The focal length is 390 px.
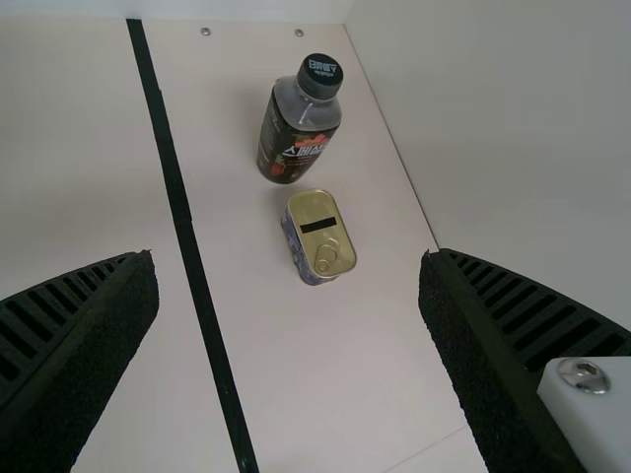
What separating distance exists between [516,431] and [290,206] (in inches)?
14.60

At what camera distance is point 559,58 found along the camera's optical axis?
340 mm

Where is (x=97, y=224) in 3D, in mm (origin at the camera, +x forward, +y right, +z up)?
(394, -225, 12)

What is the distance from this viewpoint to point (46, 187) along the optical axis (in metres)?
0.392

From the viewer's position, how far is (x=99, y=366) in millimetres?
82

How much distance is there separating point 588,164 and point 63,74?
555 millimetres

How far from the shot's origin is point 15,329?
0.075 metres

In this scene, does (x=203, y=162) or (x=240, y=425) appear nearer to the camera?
(x=240, y=425)

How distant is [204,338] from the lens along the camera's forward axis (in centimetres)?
38.8

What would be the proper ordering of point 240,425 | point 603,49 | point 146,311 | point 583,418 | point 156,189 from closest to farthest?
point 583,418 → point 146,311 → point 603,49 → point 240,425 → point 156,189

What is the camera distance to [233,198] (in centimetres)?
45.3

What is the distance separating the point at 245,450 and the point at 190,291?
0.163 m

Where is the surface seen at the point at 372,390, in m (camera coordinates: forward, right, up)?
(0.423, 0.061, -0.170)

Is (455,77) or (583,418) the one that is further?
(455,77)

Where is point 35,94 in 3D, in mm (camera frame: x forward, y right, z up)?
(423, -310, 157)

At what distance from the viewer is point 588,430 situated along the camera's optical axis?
0.174 feet

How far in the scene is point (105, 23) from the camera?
48.4cm

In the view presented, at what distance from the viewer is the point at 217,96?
1.634ft

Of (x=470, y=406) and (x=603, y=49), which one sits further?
(x=603, y=49)

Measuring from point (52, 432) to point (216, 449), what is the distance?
0.336 m

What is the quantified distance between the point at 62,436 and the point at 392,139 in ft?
1.821

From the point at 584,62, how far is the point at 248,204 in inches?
13.81

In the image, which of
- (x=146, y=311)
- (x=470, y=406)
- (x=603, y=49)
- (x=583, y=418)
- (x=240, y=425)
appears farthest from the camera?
(x=240, y=425)
